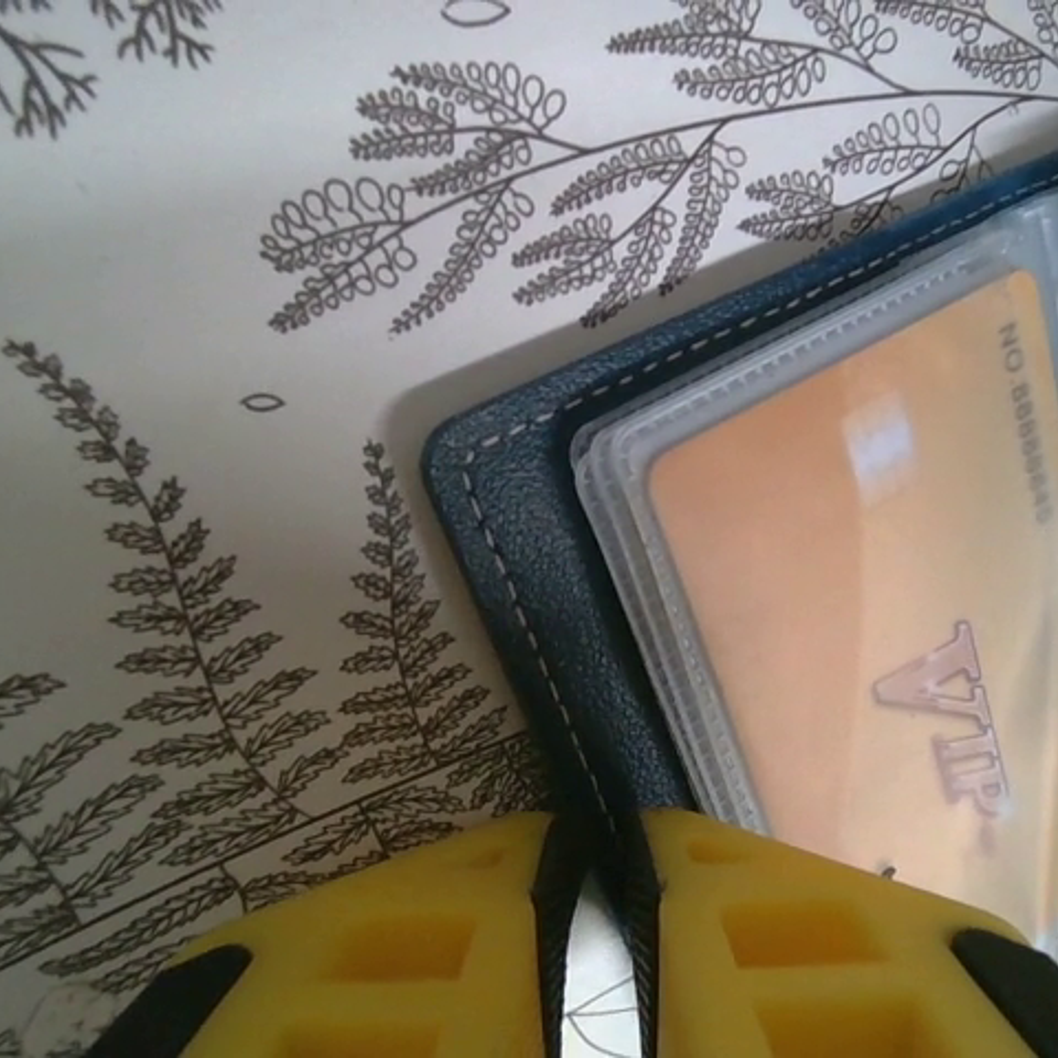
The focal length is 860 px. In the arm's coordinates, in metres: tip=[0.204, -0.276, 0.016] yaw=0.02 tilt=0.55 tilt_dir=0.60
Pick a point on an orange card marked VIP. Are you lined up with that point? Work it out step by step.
Orange card marked VIP: pixel (873, 527)
Spot straight below the gripper: (601, 844)
Offset right in the picture: about 0.029 m
Offset up in the picture: about 0.034 m
Picture right, in the arm's axes = (cos(yaw), sin(yaw)) = (cos(0.02), sin(0.02)) = (1.000, 0.020)
Picture up, in the arm's axes = (-sin(yaw), cos(yaw)) = (-0.020, 1.000)
Move = offset right * picture right + offset up * picture up = 0.029 * (1.000, 0.020) + 0.034 * (-0.020, 1.000) = (0.028, 0.035) m
Goal = tip + move = (0.204, -0.276) + (0.028, 0.035) = (0.232, -0.241) m
Length of the move = sqrt(0.028^2 + 0.035^2) = 0.045 m
Lined up (within 0.02 m)? 0.045 >= 0.02, so no
